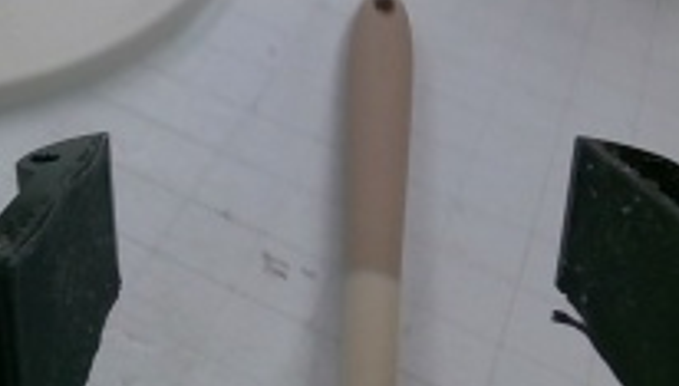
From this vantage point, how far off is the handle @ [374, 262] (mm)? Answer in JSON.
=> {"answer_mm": 201}
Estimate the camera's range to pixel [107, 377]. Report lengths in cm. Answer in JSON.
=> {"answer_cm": 17.7}
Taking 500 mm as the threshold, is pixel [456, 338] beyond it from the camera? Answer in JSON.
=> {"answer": false}
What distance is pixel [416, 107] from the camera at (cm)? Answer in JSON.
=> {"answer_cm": 24.7}
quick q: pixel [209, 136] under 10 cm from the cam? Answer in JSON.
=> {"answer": false}
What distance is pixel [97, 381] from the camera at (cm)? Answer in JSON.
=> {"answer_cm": 17.6}
